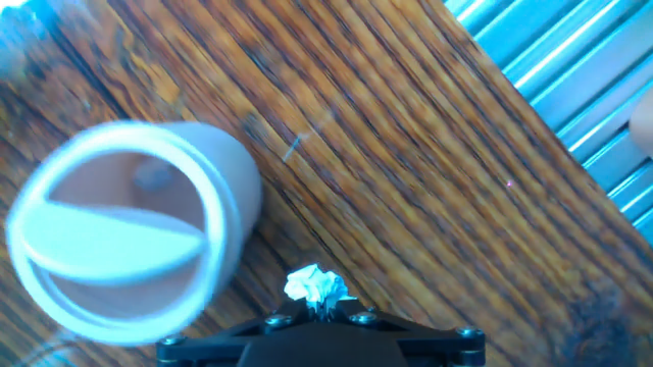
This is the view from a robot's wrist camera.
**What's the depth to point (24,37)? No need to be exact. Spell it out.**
Forty-two centimetres.

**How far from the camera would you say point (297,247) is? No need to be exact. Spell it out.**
Forty-five centimetres.

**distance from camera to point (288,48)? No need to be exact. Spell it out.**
Forty-two centimetres.

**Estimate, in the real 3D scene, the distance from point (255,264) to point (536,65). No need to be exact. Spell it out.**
Thirty-two centimetres.

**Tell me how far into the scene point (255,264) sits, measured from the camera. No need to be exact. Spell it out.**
Forty-six centimetres.

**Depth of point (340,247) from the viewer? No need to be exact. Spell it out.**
Forty-five centimetres.

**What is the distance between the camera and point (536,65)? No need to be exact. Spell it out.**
Forty-two centimetres.

